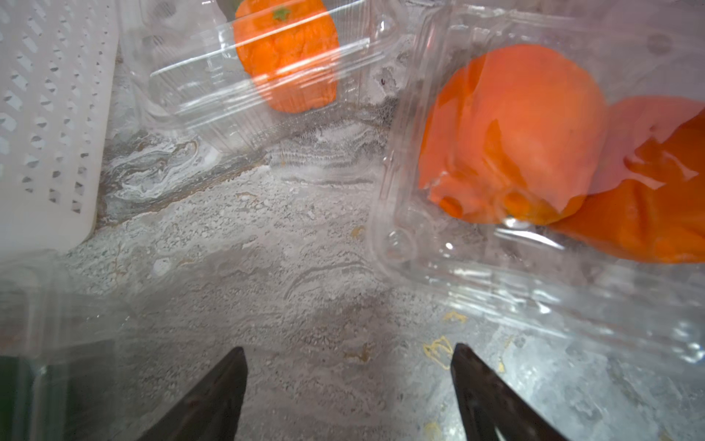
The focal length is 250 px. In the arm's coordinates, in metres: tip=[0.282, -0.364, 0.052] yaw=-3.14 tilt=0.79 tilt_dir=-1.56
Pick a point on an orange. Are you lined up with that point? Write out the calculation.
Orange: pixel (285, 32)
Going straight down, the gripper lands at: (351, 341)
Offset right in the image ~ -0.036 m
Offset up in the image ~ 0.150 m
Image right, in the arm's axes = (cos(yaw), sin(yaw)) = (cos(-3.14), sin(-3.14)) = (-1.000, -0.002)
Image up, in the arm's axes = (-sin(yaw), cos(yaw)) = (0.002, -1.000)
Move = offset right * image right + offset up * image up = -0.036 * (-1.000, -0.002) + 0.150 * (0.002, -1.000) = (0.036, -0.150) m
Goal = tip + move = (0.282, -0.364) + (0.036, -0.150) = (0.318, -0.514) m
Distance to move = sqrt(0.036**2 + (-0.150)**2) = 0.154 m
Lined up (within 0.02 m)? 0.154 >= 0.02, so no
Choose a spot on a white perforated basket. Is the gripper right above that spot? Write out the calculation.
White perforated basket: pixel (57, 35)
Going straight down, the gripper lands at: (351, 341)
Offset right in the image ~ -0.235 m
Offset up in the image ~ 0.209 m
Image right, in the arm's axes = (cos(yaw), sin(yaw)) = (cos(-3.14), sin(-3.14)) = (-1.000, -0.002)
Image up, in the arm's axes = (-sin(yaw), cos(yaw)) = (0.002, -1.000)
Move = offset right * image right + offset up * image up = -0.235 * (-1.000, -0.002) + 0.209 * (0.002, -1.000) = (0.235, -0.209) m
Goal = tip + move = (0.282, -0.364) + (0.235, -0.209) = (0.517, -0.573) m
Distance to move = sqrt(0.235**2 + (-0.209)**2) = 0.314 m
Lined up (within 0.02 m)? 0.314 >= 0.02, so no
